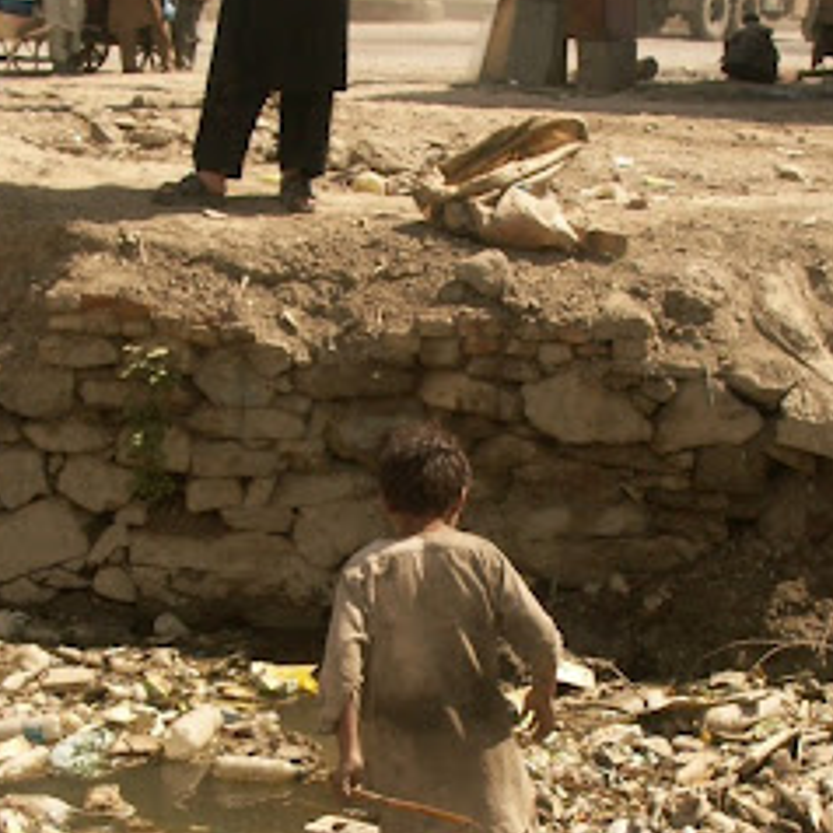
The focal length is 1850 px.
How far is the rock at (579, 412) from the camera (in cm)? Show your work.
Edge pixels: (523, 412), (646, 412)
Physical size ≈ 37.7 cm
Apparent size = 646 - 523 = 123 px
Depth = focal length · physical size / apparent size = 1850 · 37.7 / 123 = 567.0 cm
